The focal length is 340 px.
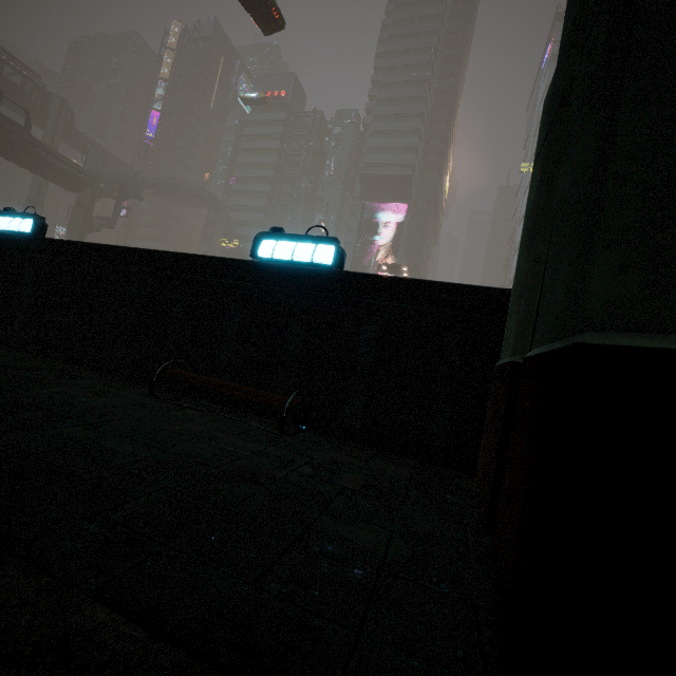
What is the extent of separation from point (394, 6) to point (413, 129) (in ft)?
107

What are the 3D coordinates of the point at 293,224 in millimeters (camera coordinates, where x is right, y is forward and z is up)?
(-8865, 66750, 22424)

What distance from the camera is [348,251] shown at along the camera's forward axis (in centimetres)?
6425

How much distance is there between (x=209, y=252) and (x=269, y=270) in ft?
238

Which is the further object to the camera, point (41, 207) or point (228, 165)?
point (228, 165)

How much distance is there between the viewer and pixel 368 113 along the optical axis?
222ft

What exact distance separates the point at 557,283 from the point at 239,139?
282ft

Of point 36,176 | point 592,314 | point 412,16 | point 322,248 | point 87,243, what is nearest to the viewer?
point 592,314

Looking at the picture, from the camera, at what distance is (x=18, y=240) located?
619 cm

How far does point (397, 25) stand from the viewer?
60.2 meters

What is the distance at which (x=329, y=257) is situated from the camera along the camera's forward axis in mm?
4242

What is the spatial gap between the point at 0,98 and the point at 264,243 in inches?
2017

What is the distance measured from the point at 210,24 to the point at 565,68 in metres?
108

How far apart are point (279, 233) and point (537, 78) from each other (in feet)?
338

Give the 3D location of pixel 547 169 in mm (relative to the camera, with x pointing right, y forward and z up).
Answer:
(1442, 2324, 1158)

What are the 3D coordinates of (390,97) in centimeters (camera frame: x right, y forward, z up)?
(910, 5881, 4181)

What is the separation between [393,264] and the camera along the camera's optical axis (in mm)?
43312

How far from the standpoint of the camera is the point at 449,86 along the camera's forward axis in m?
62.1

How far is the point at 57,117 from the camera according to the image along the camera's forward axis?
176 feet

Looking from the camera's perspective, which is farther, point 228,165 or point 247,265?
point 228,165

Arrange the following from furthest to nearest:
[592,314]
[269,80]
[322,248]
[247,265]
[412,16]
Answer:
[269,80], [412,16], [247,265], [322,248], [592,314]

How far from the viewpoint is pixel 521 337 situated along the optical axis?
221 centimetres

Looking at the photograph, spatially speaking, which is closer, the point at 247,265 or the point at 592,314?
the point at 592,314
